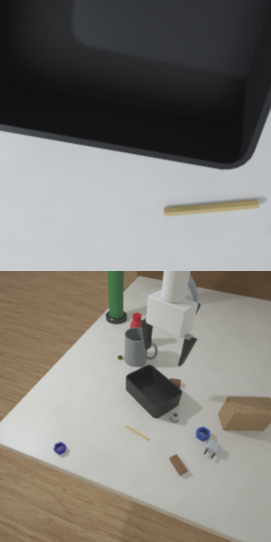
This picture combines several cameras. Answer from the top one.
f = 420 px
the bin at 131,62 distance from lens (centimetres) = 24.7
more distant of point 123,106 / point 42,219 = point 42,219
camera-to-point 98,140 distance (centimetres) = 22.3
